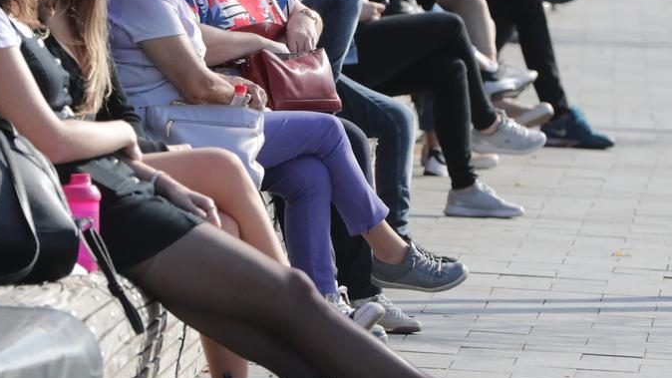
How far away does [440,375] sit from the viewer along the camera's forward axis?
447 inches

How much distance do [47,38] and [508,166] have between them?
33.6ft

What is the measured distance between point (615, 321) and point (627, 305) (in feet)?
1.82

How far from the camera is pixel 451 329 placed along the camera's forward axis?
12.6 meters

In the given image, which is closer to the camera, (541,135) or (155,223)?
(155,223)

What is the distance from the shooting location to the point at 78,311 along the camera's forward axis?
861 cm

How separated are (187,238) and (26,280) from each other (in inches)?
18.3

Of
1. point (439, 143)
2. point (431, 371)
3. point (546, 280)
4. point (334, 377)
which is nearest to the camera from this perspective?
point (334, 377)

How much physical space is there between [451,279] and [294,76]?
1.00 m

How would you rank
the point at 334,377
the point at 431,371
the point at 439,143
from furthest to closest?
the point at 439,143
the point at 431,371
the point at 334,377

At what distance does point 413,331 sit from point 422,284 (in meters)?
0.43

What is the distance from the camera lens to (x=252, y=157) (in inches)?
440

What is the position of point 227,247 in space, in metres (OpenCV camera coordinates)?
(-0.26, 0.14, 9.15)

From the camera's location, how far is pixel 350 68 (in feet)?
51.4

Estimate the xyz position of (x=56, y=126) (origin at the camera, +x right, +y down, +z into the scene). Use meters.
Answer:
(-0.68, -0.15, 9.46)

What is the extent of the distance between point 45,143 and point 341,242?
313 centimetres

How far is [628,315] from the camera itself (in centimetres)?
1315

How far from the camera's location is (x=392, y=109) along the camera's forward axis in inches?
557

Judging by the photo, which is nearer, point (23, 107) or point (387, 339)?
point (23, 107)

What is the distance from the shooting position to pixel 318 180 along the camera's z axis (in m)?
11.5

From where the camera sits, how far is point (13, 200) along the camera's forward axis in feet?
28.4

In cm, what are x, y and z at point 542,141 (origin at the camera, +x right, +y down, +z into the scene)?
(96, -22, 1806)

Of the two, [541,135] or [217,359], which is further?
[541,135]
